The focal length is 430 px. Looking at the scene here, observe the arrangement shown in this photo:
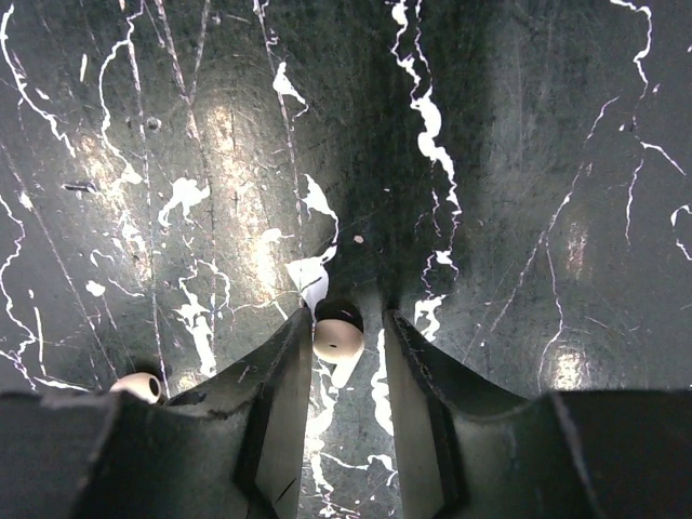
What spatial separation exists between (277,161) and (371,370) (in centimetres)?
8.6

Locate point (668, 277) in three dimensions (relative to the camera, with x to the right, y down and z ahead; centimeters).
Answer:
(10.4, 0.4, 13.6)

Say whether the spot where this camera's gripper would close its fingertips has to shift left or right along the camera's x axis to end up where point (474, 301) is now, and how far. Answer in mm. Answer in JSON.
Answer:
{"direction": "right", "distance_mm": 44}

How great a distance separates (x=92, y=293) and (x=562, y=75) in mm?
169

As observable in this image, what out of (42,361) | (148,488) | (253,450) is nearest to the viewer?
(148,488)

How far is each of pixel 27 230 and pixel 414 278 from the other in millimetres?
134

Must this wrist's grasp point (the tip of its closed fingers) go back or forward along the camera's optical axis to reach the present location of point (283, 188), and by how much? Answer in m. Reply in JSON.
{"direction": "back", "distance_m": 0.018}

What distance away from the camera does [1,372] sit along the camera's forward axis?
178mm

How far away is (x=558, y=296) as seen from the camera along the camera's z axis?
143mm

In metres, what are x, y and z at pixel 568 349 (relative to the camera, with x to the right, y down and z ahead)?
(0.079, 0.031, 0.153)

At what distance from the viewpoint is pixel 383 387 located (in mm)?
167

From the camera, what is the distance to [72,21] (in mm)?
113

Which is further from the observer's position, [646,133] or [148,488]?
[646,133]

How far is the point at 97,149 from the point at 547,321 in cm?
15.8

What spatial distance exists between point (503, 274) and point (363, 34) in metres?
0.09

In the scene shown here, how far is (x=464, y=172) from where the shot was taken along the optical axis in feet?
0.41

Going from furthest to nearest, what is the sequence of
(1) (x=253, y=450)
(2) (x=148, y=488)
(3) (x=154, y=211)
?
(3) (x=154, y=211)
(1) (x=253, y=450)
(2) (x=148, y=488)

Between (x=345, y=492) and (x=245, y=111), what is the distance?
175 millimetres

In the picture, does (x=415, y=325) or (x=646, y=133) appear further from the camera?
(x=415, y=325)

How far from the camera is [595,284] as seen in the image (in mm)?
140

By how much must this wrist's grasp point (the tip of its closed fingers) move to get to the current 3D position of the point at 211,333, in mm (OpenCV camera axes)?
(-51, 7, 11)

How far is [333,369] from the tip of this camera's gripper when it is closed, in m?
0.03

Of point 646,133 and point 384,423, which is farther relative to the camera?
point 384,423

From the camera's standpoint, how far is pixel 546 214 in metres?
0.13

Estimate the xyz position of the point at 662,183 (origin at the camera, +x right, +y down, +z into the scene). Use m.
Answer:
(0.091, -0.024, 0.122)

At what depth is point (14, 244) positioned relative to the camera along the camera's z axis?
0.15 meters

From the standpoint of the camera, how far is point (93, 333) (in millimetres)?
165
